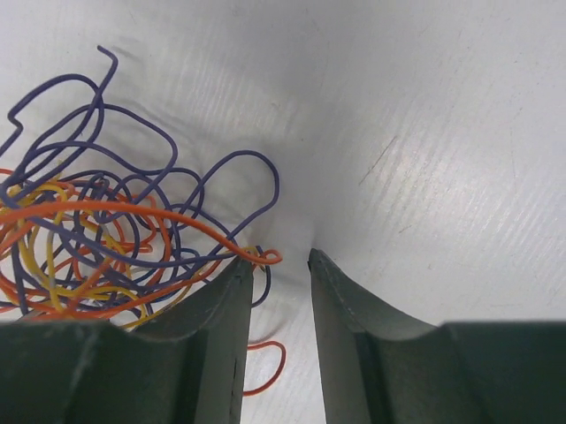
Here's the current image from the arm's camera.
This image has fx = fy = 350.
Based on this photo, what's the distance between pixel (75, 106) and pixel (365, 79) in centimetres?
12.1 cm
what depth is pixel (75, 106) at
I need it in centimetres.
14.6 cm
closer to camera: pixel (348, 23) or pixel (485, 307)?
pixel (348, 23)
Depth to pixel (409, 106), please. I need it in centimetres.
13.2 cm
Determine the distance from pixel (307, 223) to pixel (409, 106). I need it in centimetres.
6.2 cm
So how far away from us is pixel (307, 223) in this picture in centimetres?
15.0 cm
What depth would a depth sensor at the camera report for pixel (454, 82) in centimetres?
12.8 cm
